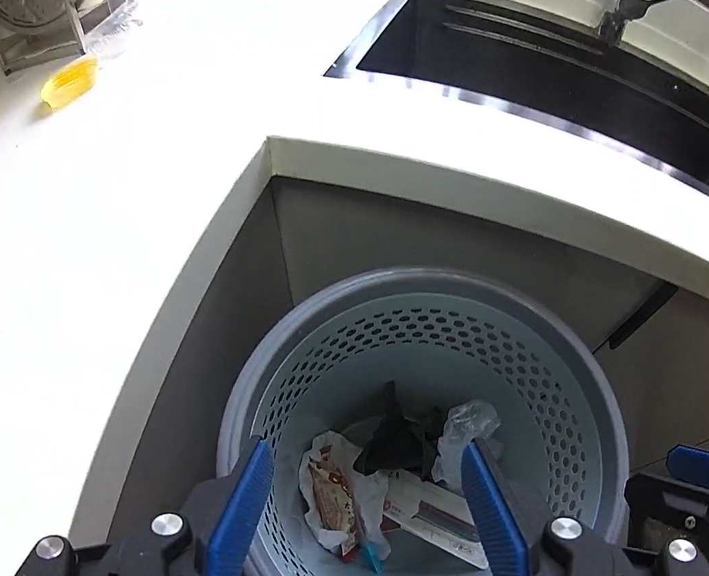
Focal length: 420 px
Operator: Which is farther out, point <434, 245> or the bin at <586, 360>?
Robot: point <434, 245>
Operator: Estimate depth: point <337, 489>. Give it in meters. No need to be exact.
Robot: 0.39 m
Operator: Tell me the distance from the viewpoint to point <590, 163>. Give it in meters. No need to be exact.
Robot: 0.27 m
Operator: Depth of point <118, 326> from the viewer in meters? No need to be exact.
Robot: 0.19 m
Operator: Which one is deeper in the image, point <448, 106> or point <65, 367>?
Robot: point <448, 106>
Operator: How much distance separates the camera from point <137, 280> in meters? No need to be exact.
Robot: 0.20 m
